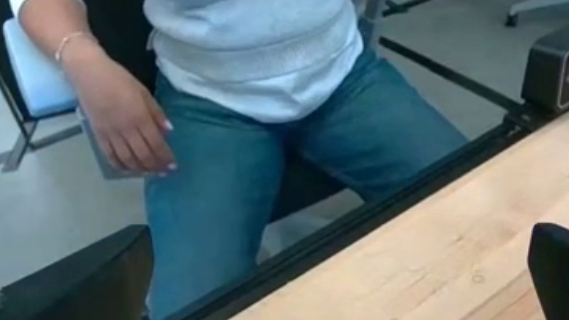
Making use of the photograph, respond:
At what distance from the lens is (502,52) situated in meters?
1.98

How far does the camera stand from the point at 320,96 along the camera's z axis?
61.1 centimetres

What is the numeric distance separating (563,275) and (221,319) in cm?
19.6

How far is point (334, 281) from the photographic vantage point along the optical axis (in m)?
0.27

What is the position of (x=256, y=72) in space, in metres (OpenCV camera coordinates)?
(-0.031, -0.097, 0.576)

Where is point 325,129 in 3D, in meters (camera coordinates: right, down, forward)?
(0.050, -0.037, 0.618)

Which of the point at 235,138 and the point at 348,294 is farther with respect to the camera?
the point at 235,138

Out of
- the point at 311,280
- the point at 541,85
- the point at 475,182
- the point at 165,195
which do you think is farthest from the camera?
the point at 165,195

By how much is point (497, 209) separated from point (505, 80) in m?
1.69

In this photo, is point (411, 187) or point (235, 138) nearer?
point (411, 187)

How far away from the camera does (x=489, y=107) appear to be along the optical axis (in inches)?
66.81

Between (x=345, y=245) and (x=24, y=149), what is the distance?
1725 mm

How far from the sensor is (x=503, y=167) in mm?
322

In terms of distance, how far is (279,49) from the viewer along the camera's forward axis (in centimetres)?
56.6

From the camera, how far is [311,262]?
280 mm

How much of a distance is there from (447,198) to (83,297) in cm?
26.1

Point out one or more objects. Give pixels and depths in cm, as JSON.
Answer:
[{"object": "person", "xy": [243, 27], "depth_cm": 54.0}]

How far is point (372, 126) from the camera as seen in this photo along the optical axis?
0.60 metres
